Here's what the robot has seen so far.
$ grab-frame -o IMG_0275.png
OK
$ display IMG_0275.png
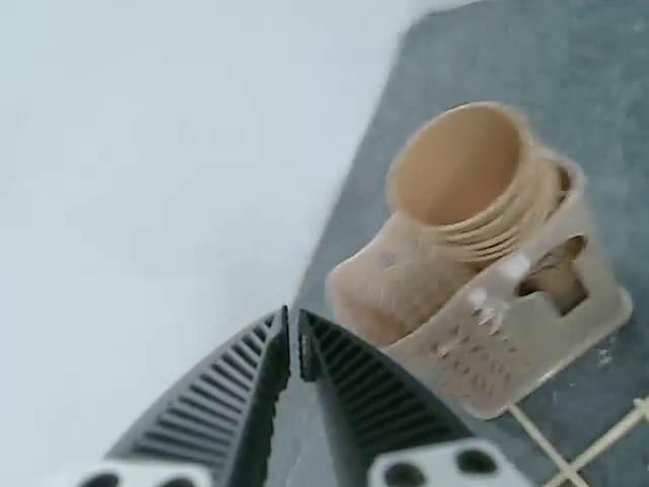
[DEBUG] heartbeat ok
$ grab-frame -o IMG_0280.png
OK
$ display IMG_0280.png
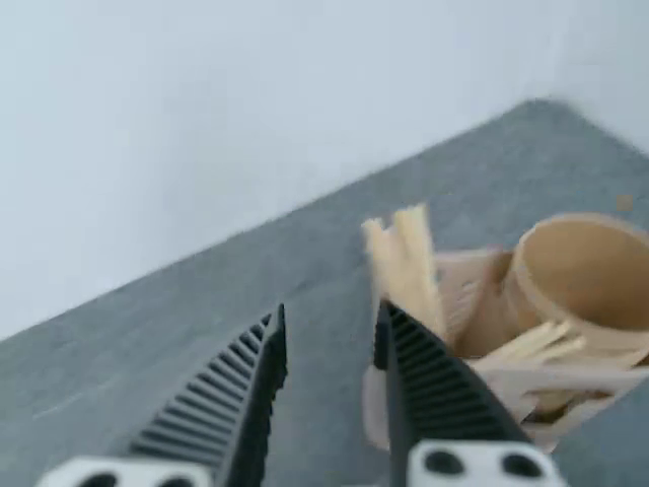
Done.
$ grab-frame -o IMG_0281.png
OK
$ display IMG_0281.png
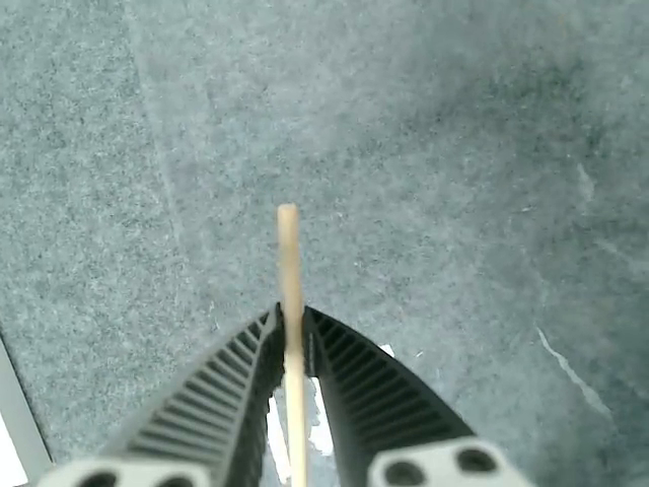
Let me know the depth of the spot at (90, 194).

The image puts the spot at (90, 194) at a depth of 29.4 centimetres.

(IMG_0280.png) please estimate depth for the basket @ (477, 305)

Relative to the camera, the basket @ (477, 305) sits at a depth of 29.7 centimetres.

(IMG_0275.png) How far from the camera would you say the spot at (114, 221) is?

Along the camera's viewing axis, the spot at (114, 221) is 39.6 centimetres out.

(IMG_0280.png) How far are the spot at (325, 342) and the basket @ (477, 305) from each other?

The Euclidean distance from the spot at (325, 342) to the basket @ (477, 305) measures 16.0 centimetres.

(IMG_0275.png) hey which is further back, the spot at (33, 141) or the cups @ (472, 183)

Between the spot at (33, 141) and the cups @ (472, 183), the one lying at greater depth is the spot at (33, 141).

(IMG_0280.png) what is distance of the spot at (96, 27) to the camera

The estimated depth of the spot at (96, 27) from the camera is 29.6 centimetres.

